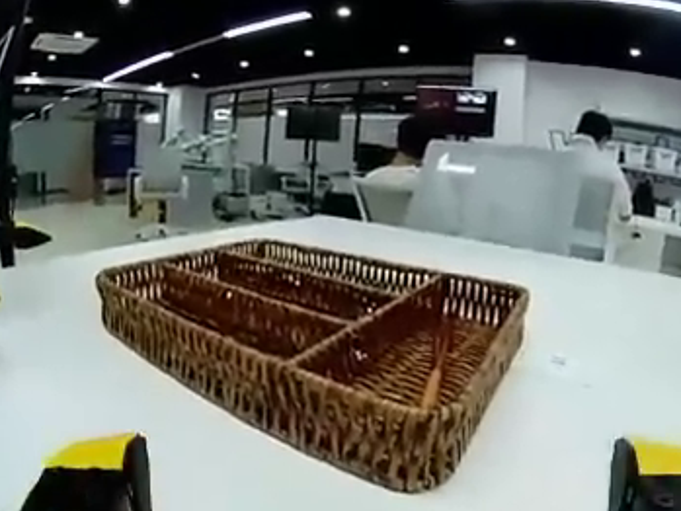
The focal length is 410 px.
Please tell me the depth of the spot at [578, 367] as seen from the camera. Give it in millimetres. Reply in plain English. Looking through the camera, the spot at [578, 367] is about 321 mm away.
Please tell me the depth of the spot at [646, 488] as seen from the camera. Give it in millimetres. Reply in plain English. The depth of the spot at [646, 488] is 63 mm.
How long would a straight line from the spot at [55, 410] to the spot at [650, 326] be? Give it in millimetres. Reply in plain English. Taking depth into account, the spot at [55, 410] and the spot at [650, 326] are 624 mm apart.
